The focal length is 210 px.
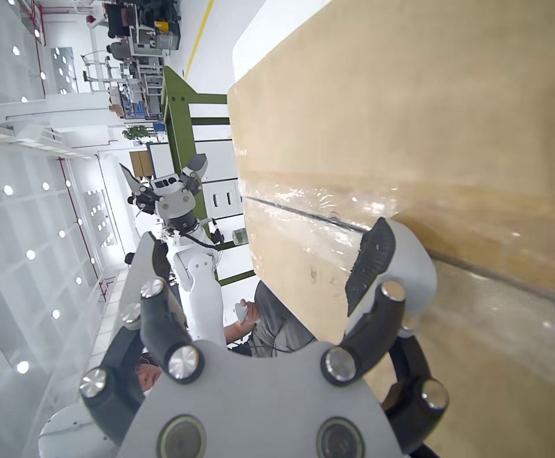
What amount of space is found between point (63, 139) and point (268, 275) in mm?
7285

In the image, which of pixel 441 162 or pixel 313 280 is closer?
pixel 441 162

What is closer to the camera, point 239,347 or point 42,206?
point 239,347

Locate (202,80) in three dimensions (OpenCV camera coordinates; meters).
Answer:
(-0.890, -1.893, 2.691)

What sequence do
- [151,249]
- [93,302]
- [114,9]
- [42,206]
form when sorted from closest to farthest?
[151,249] → [114,9] → [42,206] → [93,302]

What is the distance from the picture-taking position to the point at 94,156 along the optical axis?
17.542ft

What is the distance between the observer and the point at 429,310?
0.286 feet

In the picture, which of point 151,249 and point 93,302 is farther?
point 93,302

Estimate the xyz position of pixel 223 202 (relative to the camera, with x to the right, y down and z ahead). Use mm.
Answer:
(-416, -171, 1866)

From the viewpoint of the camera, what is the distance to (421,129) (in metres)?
0.073

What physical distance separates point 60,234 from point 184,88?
6769 mm

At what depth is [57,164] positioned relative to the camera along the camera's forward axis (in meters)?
5.387

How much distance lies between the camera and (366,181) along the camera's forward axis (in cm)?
10.0

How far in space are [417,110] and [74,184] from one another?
760.2 centimetres

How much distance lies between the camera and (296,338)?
68.4 cm

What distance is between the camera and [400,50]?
0.231ft

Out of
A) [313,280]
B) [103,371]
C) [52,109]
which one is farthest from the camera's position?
[52,109]

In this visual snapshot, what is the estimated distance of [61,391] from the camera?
3.545m

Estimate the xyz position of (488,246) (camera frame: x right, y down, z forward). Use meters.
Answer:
(0.074, 0.008, 0.063)

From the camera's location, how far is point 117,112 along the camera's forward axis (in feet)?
14.684

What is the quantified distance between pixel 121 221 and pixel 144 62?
3.958 metres

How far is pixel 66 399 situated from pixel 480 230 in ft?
20.617
